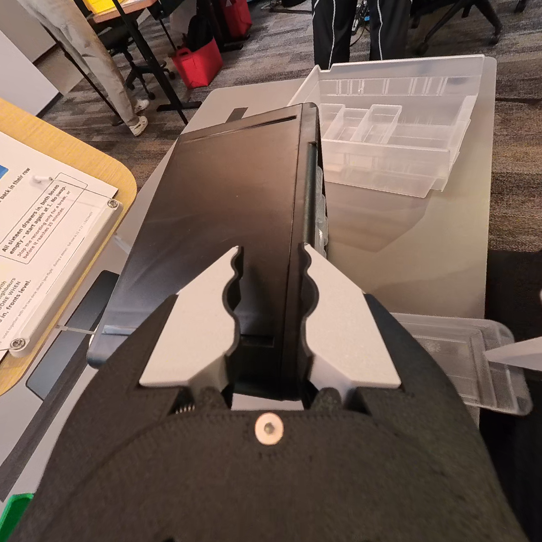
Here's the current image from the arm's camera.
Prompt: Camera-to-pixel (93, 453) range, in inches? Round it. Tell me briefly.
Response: Close to 2 inches.

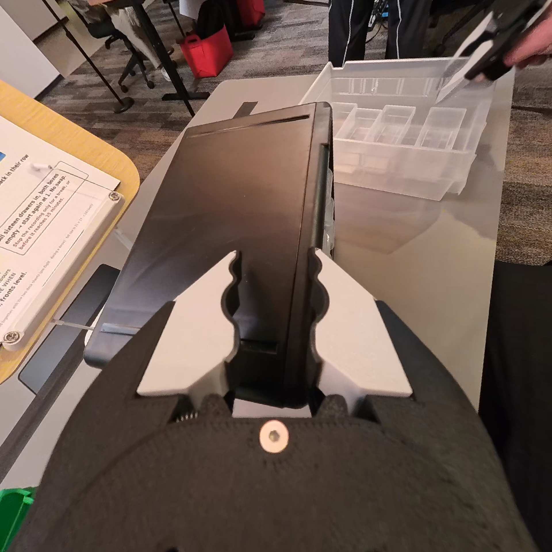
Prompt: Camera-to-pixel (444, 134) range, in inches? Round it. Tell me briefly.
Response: Close to 17 inches.

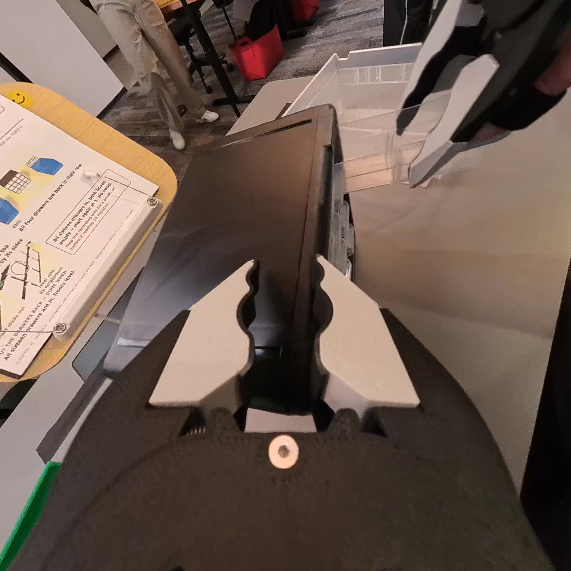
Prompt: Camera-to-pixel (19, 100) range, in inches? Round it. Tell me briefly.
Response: Close to 12 inches.

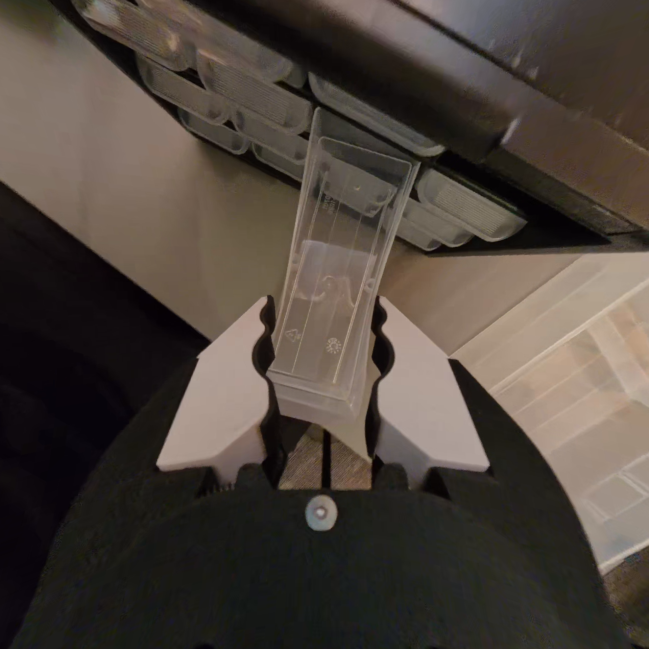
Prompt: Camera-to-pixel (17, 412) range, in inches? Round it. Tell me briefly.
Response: Close to 10 inches.

